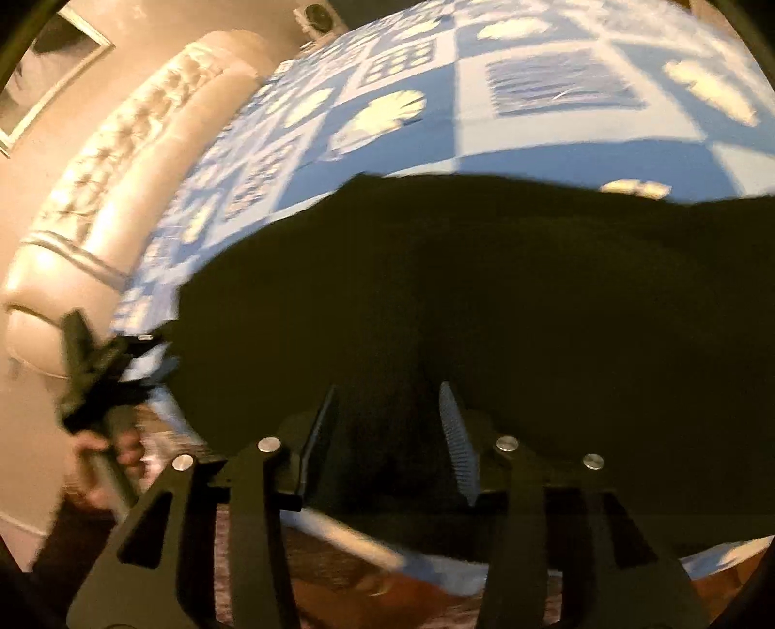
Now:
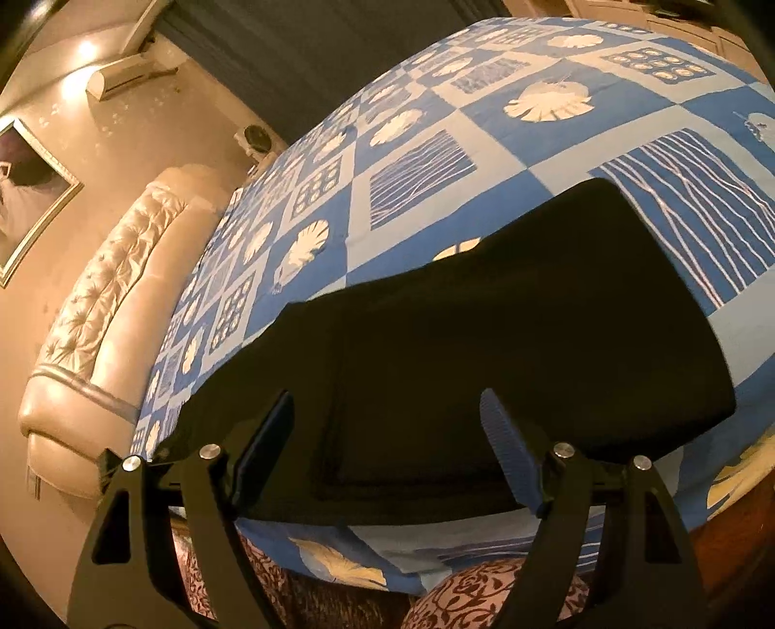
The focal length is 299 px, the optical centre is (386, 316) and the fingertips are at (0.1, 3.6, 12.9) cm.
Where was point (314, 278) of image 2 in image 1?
[399, 152]
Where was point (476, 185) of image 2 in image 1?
[651, 125]
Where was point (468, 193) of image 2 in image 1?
[640, 129]
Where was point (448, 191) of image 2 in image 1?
[611, 115]
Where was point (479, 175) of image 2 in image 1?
[654, 117]
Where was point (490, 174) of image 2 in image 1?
[669, 122]
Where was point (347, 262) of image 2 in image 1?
[457, 144]
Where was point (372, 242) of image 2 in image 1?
[498, 131]
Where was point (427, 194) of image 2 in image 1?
[580, 107]
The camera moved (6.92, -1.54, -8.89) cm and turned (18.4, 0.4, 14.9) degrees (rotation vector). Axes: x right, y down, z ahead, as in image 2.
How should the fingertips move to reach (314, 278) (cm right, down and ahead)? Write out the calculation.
In image 1: (399, 152)
Lens distortion: noticeable, but triangulation still works here
Without the rotation = (399, 152) rotated by (-18.4, -0.4, -14.9) degrees = (369, 263)
Disparity in x = 369 - 314 = 55 px
Pixels from centre = 369 - 386 = -17 px
Depth = (focal length * move right - pixels from centre * move ahead) / disparity = (299 * 6.92 - (-17) * (-8.89)) / 55 = (2069.08 - 151.13) / 55 = 1917.95 / 55 = 34.9 cm
Right of the camera ~ -8.7 cm
Down from the camera ~ -4.6 cm
Offset = (right, down, depth) - fingertips = (-8.7, -4.6, 34.9) - (0.1, 3.6, 12.9) = (-8.8, -8.2, 22.0) cm
Between the fingers? no
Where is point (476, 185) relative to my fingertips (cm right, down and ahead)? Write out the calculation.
In image 1: (651, 125)
Lens distortion: too large to triangulate
Estimated depth ~ 25.2 cm
Right of the camera ~ 8.5 cm
Down from the camera ~ -12.4 cm
Offset = (right, down, depth) - fingertips = (8.5, -12.4, 25.2) - (0.1, 3.6, 12.9) = (8.4, -16.0, 12.3) cm
Between the fingers? no
